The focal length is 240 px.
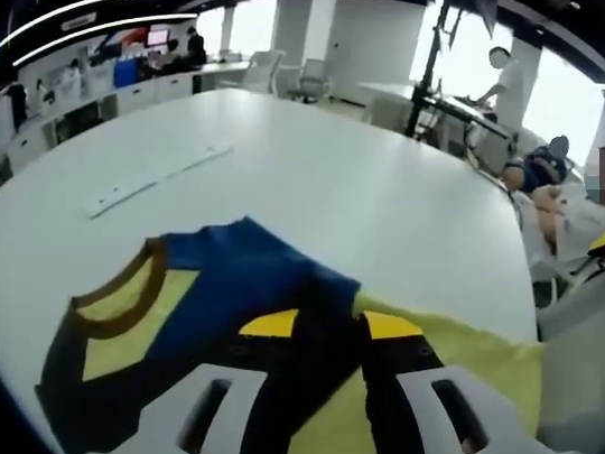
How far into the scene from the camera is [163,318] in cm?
16.9

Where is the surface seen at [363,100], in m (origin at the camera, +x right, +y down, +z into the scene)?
(1.178, -2.531, 4.152)

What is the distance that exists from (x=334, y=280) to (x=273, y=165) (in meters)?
0.250

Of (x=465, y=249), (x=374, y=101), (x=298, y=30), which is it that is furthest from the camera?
(x=298, y=30)

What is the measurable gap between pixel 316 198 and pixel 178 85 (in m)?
2.269

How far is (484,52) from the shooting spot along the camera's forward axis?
2259mm

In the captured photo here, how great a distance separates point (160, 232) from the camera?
24.7 cm

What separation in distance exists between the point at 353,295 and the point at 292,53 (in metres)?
4.353

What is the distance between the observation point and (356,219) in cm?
30.1

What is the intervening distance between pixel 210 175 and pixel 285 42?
4283 mm

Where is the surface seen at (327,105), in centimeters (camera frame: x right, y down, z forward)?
(42.9, -223.9, 398.2)

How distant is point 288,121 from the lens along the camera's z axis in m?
0.594

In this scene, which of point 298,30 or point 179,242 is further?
point 298,30

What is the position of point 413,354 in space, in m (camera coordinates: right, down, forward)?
(0.035, 0.043, 0.064)

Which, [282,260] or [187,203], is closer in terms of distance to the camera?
[282,260]

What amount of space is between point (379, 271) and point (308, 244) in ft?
0.267

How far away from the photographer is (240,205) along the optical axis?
29.9 centimetres

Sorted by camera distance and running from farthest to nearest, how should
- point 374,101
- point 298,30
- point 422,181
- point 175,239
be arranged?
point 298,30 > point 374,101 > point 422,181 > point 175,239

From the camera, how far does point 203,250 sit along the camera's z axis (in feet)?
0.759

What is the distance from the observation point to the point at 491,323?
181 mm

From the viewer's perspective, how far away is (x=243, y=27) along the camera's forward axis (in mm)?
4068

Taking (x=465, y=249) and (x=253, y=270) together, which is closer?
(x=253, y=270)

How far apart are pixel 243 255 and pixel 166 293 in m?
0.088
